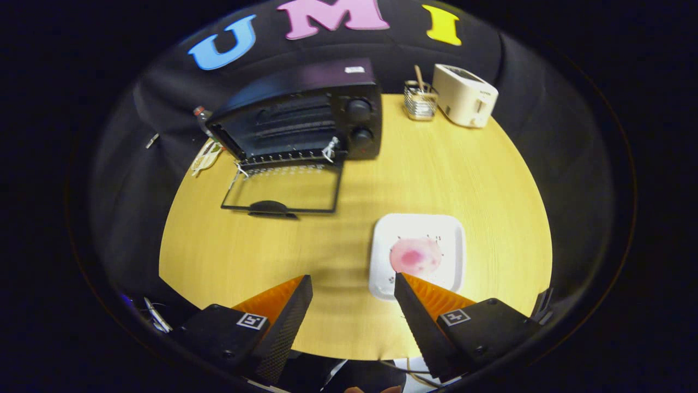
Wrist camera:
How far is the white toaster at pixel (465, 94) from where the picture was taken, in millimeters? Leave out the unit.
290

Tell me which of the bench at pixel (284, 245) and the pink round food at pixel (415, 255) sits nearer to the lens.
pink round food

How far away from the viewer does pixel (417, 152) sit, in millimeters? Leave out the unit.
379

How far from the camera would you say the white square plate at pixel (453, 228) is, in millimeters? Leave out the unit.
271

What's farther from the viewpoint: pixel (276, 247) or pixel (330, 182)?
pixel (330, 182)

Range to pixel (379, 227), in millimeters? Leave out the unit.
293

